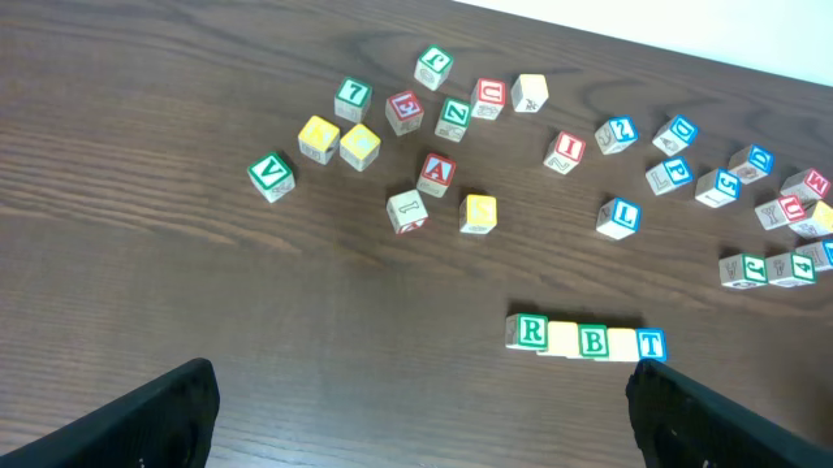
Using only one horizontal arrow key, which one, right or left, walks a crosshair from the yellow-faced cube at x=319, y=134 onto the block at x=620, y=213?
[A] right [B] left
[A] right
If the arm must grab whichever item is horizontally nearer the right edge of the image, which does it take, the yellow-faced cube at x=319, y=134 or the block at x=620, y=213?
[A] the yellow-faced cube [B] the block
[B] the block
